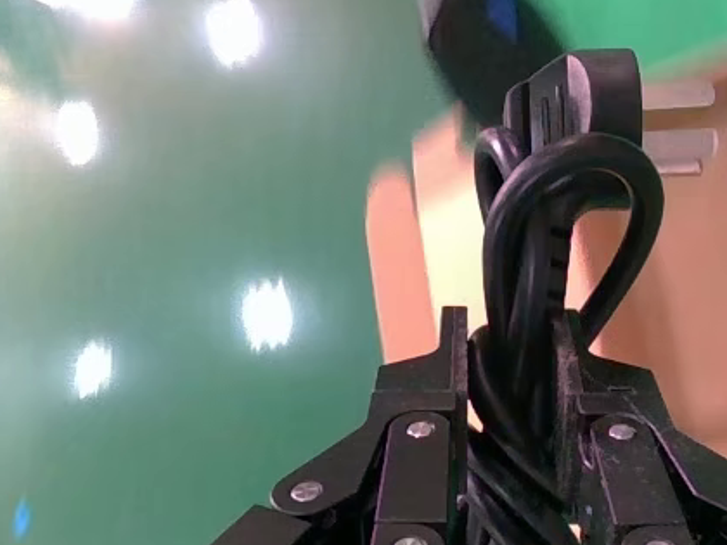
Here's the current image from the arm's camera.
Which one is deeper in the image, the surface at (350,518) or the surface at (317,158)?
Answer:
The surface at (317,158)
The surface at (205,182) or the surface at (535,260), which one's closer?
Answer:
The surface at (535,260)
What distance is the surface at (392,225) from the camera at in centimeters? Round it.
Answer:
62 centimetres
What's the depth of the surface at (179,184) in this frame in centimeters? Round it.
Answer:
81 centimetres
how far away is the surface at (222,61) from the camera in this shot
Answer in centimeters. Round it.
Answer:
78 centimetres
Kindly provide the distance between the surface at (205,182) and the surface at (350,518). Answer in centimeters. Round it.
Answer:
71 centimetres
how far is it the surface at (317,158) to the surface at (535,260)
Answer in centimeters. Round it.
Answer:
55 centimetres
